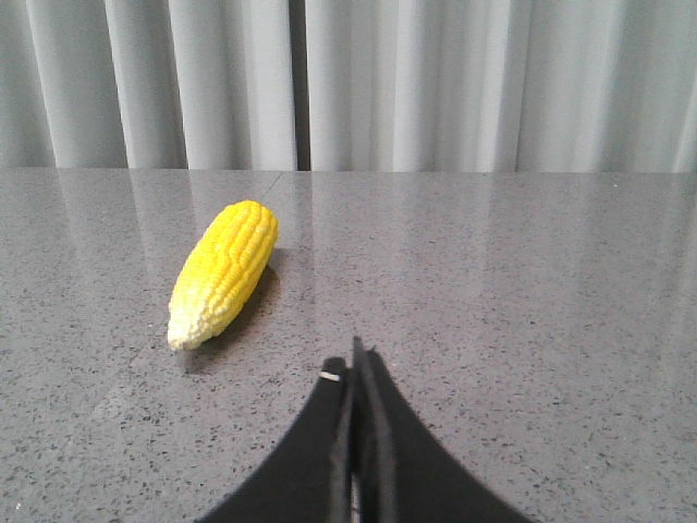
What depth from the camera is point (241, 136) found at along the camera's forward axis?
760mm

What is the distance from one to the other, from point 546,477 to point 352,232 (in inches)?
12.35

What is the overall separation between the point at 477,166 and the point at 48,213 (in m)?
0.521

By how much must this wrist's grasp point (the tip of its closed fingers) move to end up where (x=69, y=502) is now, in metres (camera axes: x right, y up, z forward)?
(-0.112, -0.068, 0.097)

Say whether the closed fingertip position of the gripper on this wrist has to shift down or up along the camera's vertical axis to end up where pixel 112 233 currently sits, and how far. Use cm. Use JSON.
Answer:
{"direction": "up", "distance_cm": 4.6}

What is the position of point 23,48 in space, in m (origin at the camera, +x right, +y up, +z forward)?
(-0.430, 0.268, 0.722)

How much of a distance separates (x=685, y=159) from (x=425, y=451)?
0.772 metres

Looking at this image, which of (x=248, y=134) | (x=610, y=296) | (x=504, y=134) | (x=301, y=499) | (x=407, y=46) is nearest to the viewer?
(x=301, y=499)

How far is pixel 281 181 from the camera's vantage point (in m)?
0.696

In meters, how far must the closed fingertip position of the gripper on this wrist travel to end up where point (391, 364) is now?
0.187

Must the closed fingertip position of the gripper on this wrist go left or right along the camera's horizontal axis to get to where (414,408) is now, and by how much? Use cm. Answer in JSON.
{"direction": "right", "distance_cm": 3.1}

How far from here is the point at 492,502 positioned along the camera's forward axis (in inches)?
2.53

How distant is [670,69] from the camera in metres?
0.669

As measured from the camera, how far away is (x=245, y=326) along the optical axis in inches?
13.39

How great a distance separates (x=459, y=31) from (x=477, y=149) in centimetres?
15.0

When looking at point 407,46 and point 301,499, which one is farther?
point 407,46

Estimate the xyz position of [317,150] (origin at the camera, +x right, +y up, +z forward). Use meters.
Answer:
(-0.038, 0.135, 0.738)

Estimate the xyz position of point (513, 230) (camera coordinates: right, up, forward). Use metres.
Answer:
(0.158, 0.017, 0.505)

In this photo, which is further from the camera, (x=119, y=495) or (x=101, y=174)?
(x=101, y=174)

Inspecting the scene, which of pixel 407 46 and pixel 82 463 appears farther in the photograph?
pixel 407 46

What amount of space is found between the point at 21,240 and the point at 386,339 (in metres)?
0.365

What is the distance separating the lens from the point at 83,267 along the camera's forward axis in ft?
1.420

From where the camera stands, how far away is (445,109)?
71.1 cm

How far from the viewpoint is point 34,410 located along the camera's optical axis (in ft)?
0.874

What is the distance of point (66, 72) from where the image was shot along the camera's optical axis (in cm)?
72.0

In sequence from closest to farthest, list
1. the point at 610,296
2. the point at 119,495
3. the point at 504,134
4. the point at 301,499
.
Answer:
1. the point at 301,499
2. the point at 119,495
3. the point at 610,296
4. the point at 504,134

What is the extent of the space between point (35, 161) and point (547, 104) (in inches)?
28.34
